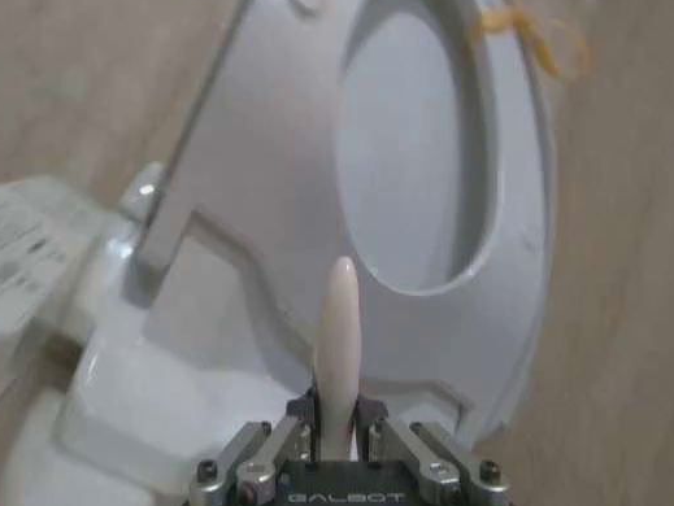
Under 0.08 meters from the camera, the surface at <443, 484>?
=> No.
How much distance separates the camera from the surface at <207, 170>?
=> 0.339 meters.
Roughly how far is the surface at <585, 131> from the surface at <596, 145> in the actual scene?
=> 0.050 meters.
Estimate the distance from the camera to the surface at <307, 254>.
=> 0.372 meters.
